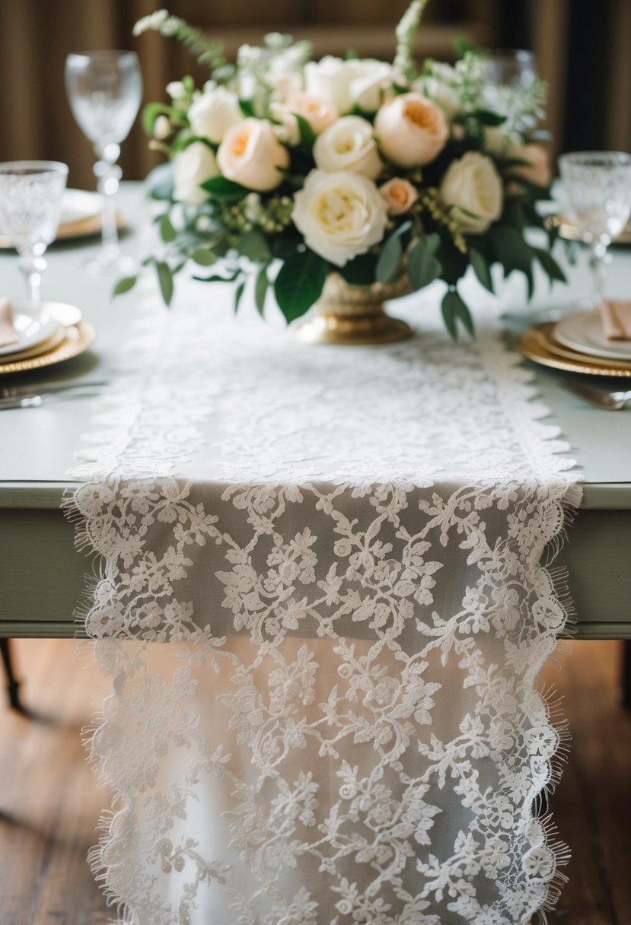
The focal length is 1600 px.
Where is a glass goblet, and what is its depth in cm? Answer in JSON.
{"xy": [106, 132], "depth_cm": 170.0}
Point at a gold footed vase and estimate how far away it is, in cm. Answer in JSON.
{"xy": [355, 313], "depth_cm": 143.2}
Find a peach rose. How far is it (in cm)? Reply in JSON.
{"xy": [411, 129], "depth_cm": 131.0}
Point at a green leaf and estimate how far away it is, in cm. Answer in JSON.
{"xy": [300, 283], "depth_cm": 132.6}
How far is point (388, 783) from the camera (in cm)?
118.4
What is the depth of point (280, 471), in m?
1.148
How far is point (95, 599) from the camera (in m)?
1.146
